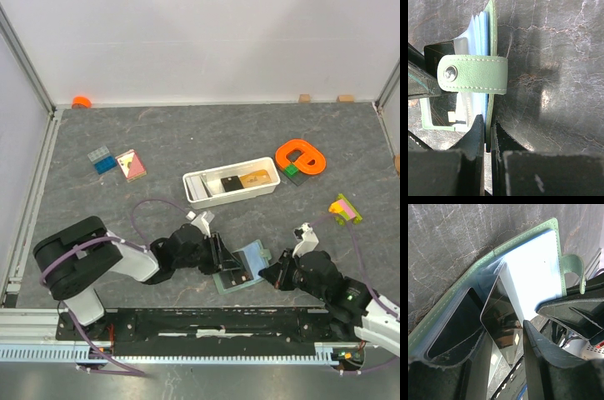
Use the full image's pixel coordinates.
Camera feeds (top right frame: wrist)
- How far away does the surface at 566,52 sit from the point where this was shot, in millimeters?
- about 129 mm
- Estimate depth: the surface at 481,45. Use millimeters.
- about 124 mm
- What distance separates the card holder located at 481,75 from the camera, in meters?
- about 0.102 m
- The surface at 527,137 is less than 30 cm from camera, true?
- yes
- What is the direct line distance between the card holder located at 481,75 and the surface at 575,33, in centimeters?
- about 7.3 cm
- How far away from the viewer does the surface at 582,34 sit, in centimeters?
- about 12.3 cm
